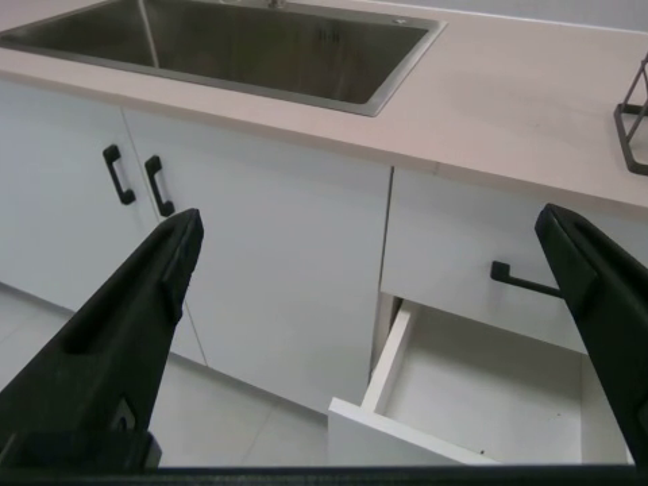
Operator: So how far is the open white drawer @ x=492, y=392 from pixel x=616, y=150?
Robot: Approximately 408 mm.
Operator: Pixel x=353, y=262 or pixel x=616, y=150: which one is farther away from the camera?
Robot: Pixel x=353, y=262.
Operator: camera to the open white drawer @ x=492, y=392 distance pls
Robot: Approximately 695 mm.
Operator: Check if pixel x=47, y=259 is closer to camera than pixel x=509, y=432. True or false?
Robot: False.
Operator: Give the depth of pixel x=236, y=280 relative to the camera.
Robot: Approximately 739 mm.
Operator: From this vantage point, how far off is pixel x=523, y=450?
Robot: Approximately 637 mm.
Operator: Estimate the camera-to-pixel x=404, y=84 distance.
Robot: Approximately 610 mm.
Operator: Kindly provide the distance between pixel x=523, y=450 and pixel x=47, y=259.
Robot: Approximately 977 mm.
